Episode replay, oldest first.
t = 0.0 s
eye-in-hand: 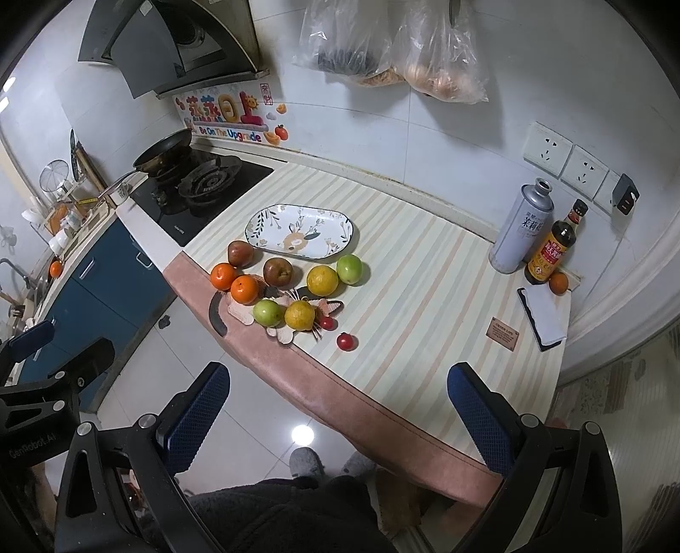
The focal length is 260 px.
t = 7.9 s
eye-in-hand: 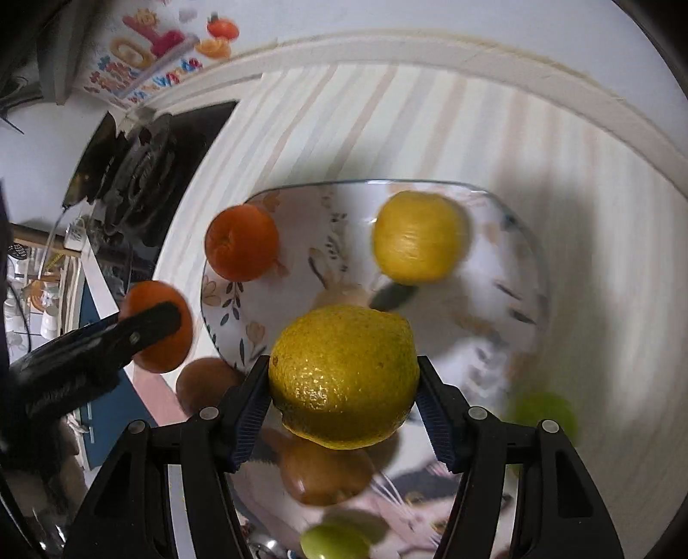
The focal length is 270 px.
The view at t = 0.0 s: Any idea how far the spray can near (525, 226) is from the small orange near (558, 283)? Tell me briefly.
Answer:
20.1 centimeters or so.
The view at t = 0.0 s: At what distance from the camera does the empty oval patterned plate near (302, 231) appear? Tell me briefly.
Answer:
63.9 centimeters or so.
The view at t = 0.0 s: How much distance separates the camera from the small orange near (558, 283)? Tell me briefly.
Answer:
Roughly 46.3 centimeters from the viewpoint.
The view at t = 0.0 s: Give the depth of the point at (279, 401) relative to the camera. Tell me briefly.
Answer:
It's roughly 116.3 centimeters from the lens.
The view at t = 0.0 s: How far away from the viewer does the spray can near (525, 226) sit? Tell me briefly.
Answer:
It's about 40.7 centimeters away.
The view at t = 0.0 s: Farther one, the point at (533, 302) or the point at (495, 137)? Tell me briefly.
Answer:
Looks like the point at (533, 302).
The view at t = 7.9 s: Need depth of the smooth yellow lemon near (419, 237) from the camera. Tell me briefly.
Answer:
13.1 centimeters or so.
